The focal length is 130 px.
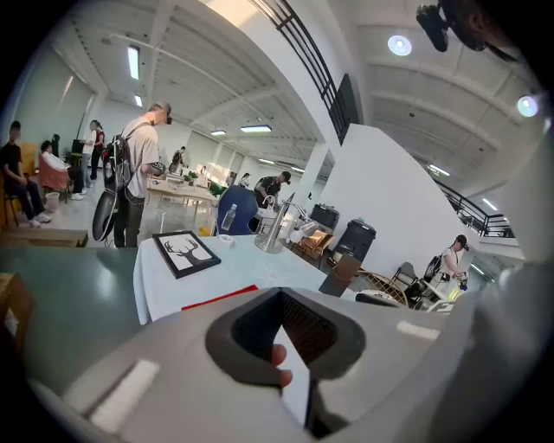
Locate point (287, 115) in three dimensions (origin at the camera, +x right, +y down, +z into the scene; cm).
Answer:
(20.6, -229.2, 231.7)

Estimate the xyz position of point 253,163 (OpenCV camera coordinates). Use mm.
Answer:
(-1020, -2464, 5031)

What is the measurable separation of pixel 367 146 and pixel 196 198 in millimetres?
3841

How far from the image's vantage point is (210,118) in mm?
3280

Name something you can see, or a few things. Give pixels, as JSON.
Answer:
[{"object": "tray", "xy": [220, 298]}]

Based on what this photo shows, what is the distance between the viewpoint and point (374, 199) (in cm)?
254.6

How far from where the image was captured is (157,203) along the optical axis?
244.0 cm

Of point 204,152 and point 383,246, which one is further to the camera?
point 204,152

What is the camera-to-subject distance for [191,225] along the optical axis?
2.279 m

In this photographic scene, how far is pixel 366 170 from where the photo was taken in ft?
8.602

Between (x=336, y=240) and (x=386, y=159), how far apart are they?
2.288 m

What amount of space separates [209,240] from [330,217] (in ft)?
8.019

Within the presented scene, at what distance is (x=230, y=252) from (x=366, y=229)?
7.937ft

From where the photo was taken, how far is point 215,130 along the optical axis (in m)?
4.102

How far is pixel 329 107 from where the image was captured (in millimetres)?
2194

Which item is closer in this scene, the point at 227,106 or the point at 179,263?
the point at 179,263

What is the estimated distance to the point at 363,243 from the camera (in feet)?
7.062

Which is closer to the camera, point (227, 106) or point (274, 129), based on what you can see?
point (227, 106)
